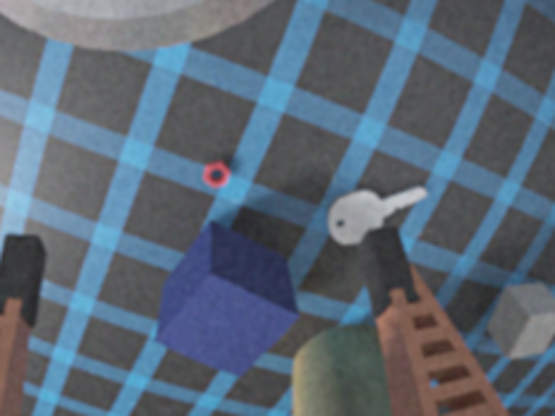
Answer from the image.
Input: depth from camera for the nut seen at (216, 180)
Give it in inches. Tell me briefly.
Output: Somewhere near 7.7 inches.
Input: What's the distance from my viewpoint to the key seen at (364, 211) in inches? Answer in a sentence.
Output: That's 8.3 inches.
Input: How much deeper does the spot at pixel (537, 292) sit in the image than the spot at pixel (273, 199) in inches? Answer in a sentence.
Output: The spot at pixel (537, 292) is farther by 1.7 inches.
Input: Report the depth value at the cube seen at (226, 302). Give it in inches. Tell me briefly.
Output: Maybe 6.9 inches.
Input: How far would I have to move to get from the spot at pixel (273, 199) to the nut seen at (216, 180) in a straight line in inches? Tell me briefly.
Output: About 1.1 inches, straight-line.
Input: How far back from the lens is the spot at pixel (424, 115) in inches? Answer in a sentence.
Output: The camera is 7.8 inches from the spot at pixel (424, 115).
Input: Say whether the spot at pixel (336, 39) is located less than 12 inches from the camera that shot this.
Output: Yep.
